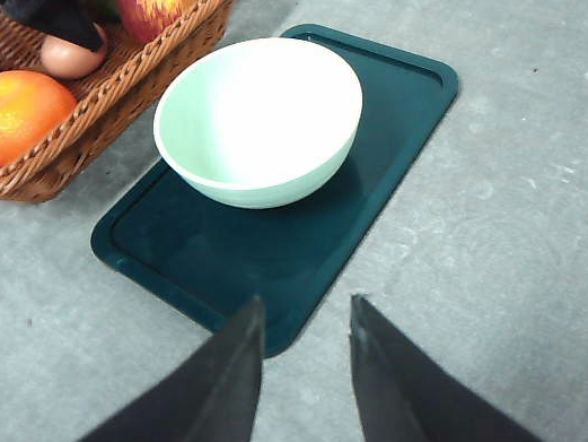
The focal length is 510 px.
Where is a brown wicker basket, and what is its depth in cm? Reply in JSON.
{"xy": [113, 95], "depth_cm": 35.6}
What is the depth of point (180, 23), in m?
0.386
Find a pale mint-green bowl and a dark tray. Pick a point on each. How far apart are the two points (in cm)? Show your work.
Pale mint-green bowl: at (256, 123), depth ≈ 36.7 cm
Dark tray: at (203, 254), depth ≈ 33.6 cm
Difference across the image ≈ 9.6 cm
Depth difference = 36.7 − 33.6 = 3.1 cm
Distance = √(difference across the image² + depth difference²) = √(9.6² + 3.1²) = 10.1 cm
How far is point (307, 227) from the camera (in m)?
0.338
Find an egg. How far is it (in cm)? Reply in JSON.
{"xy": [66, 61], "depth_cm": 41.5}
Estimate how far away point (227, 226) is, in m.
0.347
